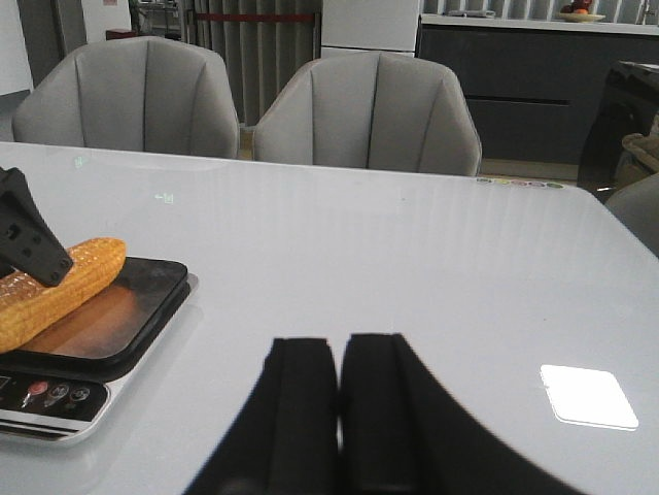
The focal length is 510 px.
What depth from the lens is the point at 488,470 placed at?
0.07 metres

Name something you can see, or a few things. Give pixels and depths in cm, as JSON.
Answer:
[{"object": "corn", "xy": [51, 290], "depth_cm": 36.6}, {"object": "scale", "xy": [114, 330], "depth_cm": 37.1}]

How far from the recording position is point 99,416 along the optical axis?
0.32 meters

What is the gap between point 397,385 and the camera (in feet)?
0.32

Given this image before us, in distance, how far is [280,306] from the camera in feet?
1.57

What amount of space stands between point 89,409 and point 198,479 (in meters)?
0.29

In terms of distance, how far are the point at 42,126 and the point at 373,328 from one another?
3.274ft

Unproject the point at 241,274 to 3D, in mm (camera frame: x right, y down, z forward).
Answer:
(-89, 41, 531)

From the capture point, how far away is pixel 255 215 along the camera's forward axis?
2.235 feet

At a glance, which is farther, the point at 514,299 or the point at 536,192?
the point at 536,192

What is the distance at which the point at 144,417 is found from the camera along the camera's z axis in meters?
0.35

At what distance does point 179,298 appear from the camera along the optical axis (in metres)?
0.43

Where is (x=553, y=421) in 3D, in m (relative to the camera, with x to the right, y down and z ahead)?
(0.161, 0.132, 0.364)

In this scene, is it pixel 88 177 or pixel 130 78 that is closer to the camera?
pixel 88 177

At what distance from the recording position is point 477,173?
1031mm

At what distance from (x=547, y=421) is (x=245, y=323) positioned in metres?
0.25

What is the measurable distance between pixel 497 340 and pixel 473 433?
0.40m

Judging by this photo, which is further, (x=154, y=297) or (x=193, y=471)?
(x=154, y=297)
